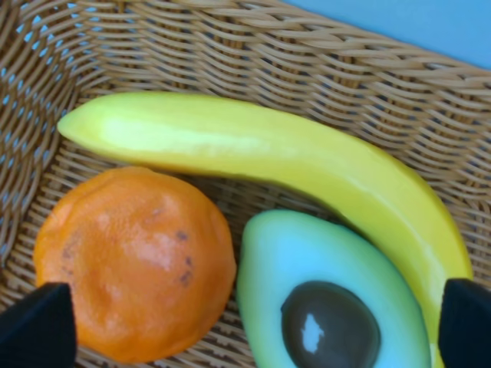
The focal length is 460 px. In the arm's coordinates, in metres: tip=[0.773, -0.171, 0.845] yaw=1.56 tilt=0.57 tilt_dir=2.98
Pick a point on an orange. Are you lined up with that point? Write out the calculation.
Orange: at (139, 243)
Where the gripper would land: (242, 292)
Error right in the picture ≈ -0.037 m
Error up in the picture ≈ 0.018 m
Picture right, in the arm's axes = (cos(yaw), sin(yaw)) = (cos(1.56), sin(1.56)) = (0.011, 1.000)
Picture up, in the arm's axes = (-sin(yaw), cos(yaw)) = (-1.000, 0.011)
Move = error right × picture right + error up × picture up = -0.037 × (0.011, 1.000) + 0.018 × (-1.000, 0.011) = (-0.018, -0.037) m
New position = tip + move = (0.773, -0.171) + (-0.018, -0.037) = (0.755, -0.208) m
Distance to move = √((-0.018)² + (-0.037)²) = 0.041 m
Lined up (within 0.02 m)? 0.041 ≥ 0.02, so no
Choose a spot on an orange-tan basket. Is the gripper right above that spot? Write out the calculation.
Orange-tan basket: at (416, 103)
Where the gripper would land: (242, 292)
Error right in the picture ≈ 0.070 m
Error up in the picture ≈ 0.075 m
Picture right, in the arm's axes = (cos(yaw), sin(yaw)) = (cos(1.56), sin(1.56)) = (0.011, 1.000)
Picture up, in the arm's axes = (-sin(yaw), cos(yaw)) = (-1.000, 0.011)
Move = error right × picture right + error up × picture up = 0.070 × (0.011, 1.000) + 0.075 × (-1.000, 0.011) = (-0.074, 0.071) m
New position = tip + move = (0.773, -0.171) + (-0.074, 0.071) = (0.699, -0.100) m
Distance to move = √((-0.074)² + 0.071²) = 0.103 m
Lined up (within 0.02 m)? 0.103 ≥ 0.02, so no
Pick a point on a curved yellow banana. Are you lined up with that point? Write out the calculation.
Curved yellow banana: at (186, 133)
Where the gripper would land: (242, 292)
Error right in the picture ≈ -0.023 m
Error up in the picture ≈ 0.062 m
Picture right, in the arm's axes = (cos(yaw), sin(yaw)) = (cos(1.56), sin(1.56)) = (0.011, 1.000)
Picture up, in the arm's axes = (-sin(yaw), cos(yaw)) = (-1.000, 0.011)
Move = error right × picture right + error up × picture up = -0.023 × (0.011, 1.000) + 0.062 × (-1.000, 0.011) = (-0.062, -0.022) m
New position = tip + move = (0.773, -0.171) + (-0.062, -0.022) = (0.711, -0.193) m
Distance to move = √((-0.062)² + (-0.022)²) = 0.066 m
Lined up (within 0.02 m)? 0.066 ≥ 0.02, so no
